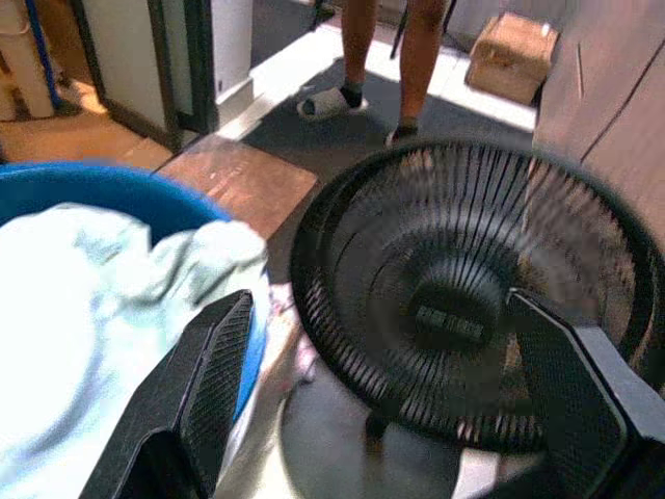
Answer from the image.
**Depth to the black floor fan near (x=467, y=303), please.**
14.6 inches

**I want to know how far pixel (x=270, y=437) is from the camera.**
28.5 inches

**I'm trying to tell which is farther from the camera, pixel (x=291, y=421) or pixel (x=40, y=129).**
pixel (x=40, y=129)

**How far from the camera would you say pixel (x=406, y=89) is?**
47.2 inches

